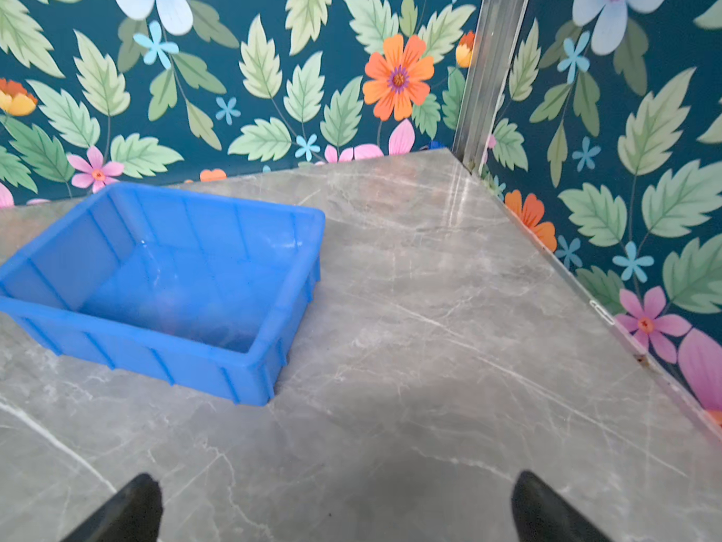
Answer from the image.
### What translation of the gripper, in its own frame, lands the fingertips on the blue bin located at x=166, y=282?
You'd move 13.0 cm left, 4.1 cm down and 20.8 cm forward.

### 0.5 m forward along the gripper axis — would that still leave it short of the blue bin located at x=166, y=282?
no

